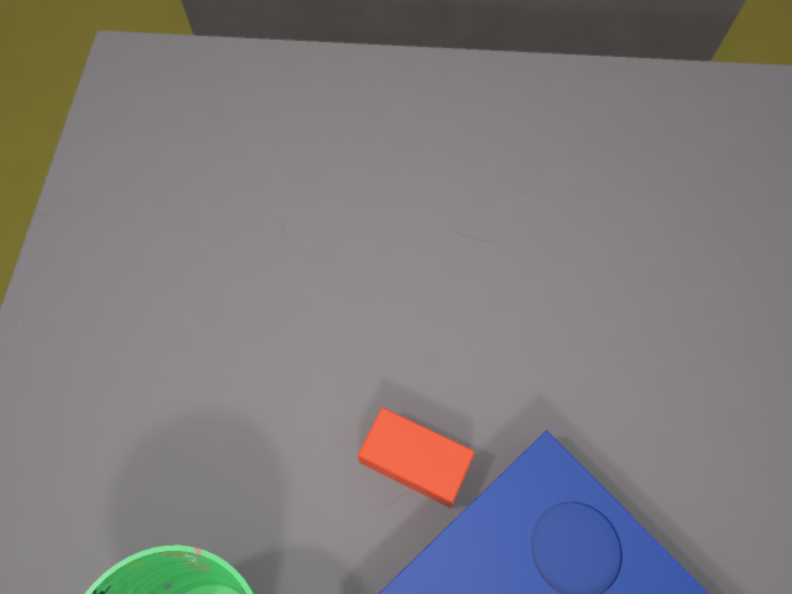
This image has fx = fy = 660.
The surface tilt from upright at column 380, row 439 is 90°.
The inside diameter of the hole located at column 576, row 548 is 4.7 centimetres.
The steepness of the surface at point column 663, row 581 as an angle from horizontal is 0°.
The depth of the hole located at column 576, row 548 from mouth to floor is 0.4 centimetres.
